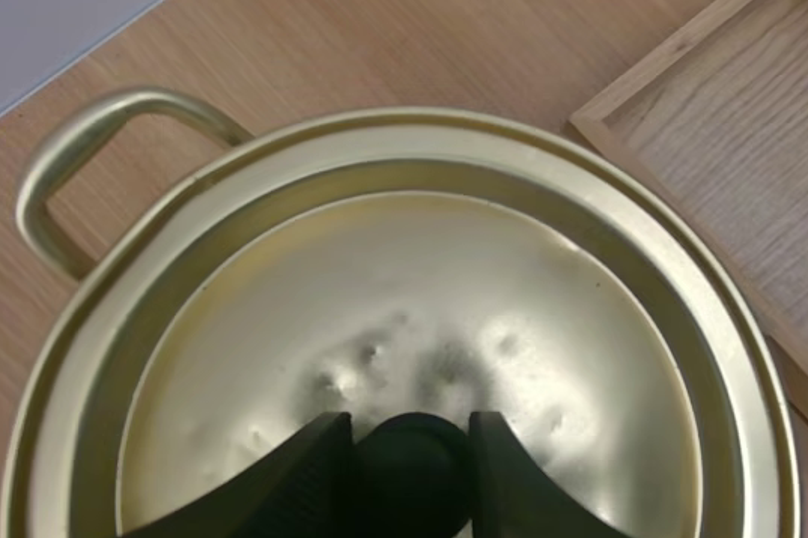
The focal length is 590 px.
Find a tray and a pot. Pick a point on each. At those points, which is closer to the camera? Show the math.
Tray: pixel (775, 125), depth ≈ 20.9 cm
Pot: pixel (378, 265), depth ≈ 14.1 cm
Compare the depths: 14.1 < 20.9
Answer: pot
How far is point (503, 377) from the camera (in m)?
0.136
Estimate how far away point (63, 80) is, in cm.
22.2
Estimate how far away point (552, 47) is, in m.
0.223
